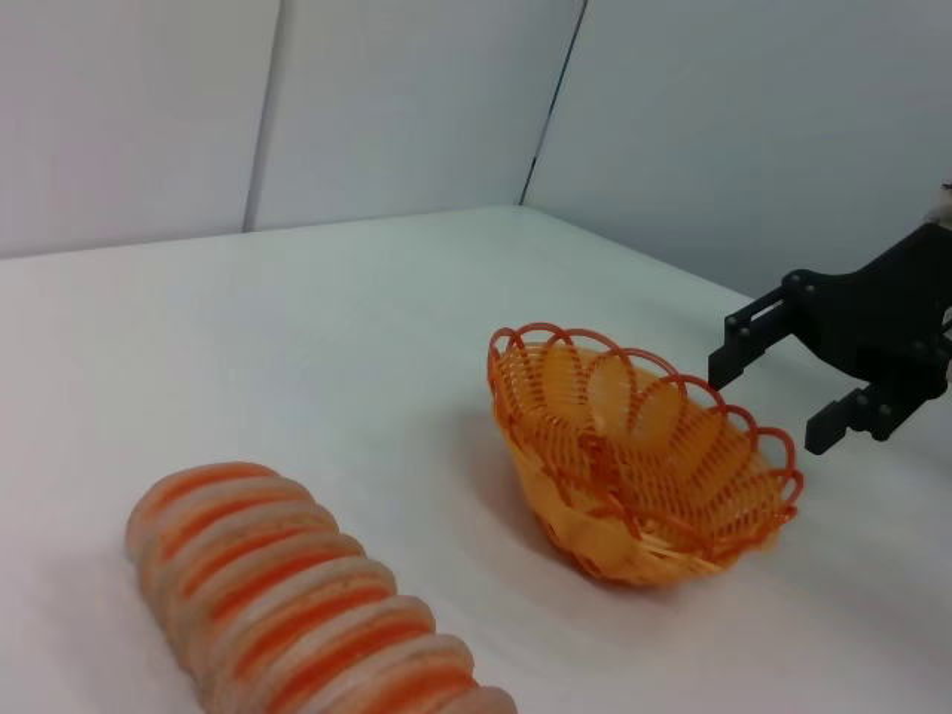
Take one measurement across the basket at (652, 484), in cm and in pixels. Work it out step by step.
Physical size ~ 11.9 cm
Edges: (493, 397), (771, 542)
Size in pixels = sqrt((771 - 493)**2 + (542 - 397)**2) = 314 px
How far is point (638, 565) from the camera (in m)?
0.33
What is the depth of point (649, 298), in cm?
74.2
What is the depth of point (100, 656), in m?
0.25
